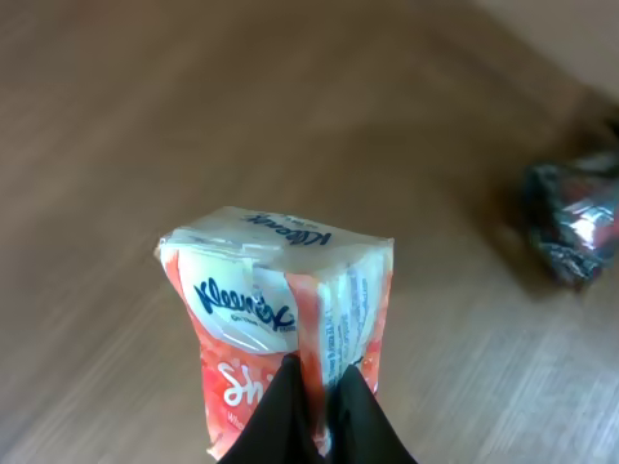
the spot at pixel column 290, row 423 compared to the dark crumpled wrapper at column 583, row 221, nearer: spot at pixel column 290, row 423
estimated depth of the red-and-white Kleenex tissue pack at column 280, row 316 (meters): 0.08
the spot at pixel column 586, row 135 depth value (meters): 0.25
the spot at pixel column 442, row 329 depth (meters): 0.21
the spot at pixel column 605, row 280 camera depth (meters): 0.23
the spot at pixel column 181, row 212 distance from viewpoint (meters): 0.20
